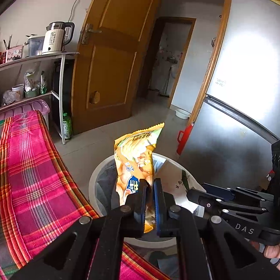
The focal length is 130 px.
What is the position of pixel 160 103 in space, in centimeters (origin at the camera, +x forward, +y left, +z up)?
(275.7, -43.3, 80.3)

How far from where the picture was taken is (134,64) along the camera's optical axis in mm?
1275

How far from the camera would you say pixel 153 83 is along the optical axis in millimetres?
3055

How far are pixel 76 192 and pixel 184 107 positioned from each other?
243.3cm

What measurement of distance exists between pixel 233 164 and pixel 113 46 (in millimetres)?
1251

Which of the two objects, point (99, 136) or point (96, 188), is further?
point (99, 136)

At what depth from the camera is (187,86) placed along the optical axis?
2137 millimetres

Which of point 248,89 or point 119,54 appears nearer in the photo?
point 248,89

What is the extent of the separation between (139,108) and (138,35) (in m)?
1.218

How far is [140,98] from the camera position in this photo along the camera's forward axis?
2738mm

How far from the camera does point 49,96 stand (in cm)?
97.0

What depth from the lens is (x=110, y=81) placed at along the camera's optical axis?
117.0 cm

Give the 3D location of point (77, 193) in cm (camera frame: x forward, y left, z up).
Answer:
(16.4, 9.1, -7.5)

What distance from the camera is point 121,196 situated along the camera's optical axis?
0.137 m

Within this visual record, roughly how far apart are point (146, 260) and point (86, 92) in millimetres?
1166

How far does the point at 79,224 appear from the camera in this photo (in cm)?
5.8

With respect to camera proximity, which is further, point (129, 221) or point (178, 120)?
point (178, 120)

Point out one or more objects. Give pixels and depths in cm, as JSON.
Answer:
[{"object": "yellow bag", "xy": [136, 163], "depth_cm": 12.7}]
